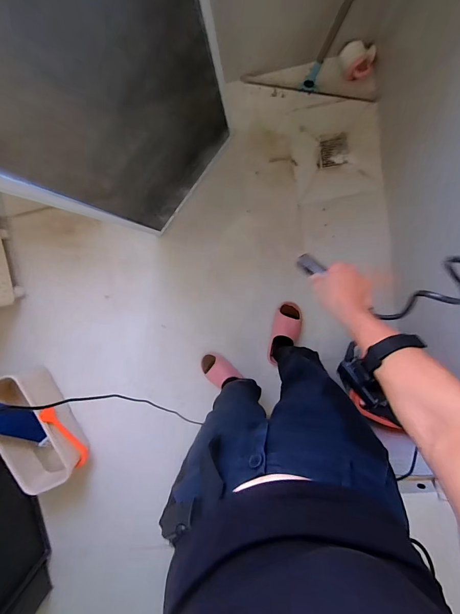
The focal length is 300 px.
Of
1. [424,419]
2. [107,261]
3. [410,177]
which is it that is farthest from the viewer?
[107,261]

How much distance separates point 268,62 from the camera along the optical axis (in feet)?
3.54

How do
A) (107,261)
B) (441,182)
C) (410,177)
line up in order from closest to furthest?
(441,182) < (410,177) < (107,261)

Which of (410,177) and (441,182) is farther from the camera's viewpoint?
(410,177)

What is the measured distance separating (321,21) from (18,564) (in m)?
2.25

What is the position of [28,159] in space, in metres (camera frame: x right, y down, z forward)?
(-0.331, -0.243, 0.500)

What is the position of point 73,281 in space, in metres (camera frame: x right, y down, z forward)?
(-0.675, -0.109, 1.312)

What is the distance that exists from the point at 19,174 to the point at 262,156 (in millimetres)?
894

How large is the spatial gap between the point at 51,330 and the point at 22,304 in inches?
6.77

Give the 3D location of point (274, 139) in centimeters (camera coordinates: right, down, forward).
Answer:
(17.1, -63.9, 115.8)

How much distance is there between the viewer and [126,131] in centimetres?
63.6

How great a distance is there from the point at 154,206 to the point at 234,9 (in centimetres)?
67.5

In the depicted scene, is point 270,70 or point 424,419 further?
point 270,70

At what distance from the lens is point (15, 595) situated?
48.02 inches

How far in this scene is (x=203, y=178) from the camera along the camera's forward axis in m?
1.18

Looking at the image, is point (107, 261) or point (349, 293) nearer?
point (349, 293)

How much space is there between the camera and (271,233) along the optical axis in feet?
3.89

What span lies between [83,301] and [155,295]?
0.32m

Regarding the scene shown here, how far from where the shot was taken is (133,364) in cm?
132.5

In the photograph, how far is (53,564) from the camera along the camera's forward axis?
1441 mm

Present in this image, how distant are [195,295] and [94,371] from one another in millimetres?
552

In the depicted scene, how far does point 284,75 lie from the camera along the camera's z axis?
43.26 inches

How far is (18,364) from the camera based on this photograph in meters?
1.28
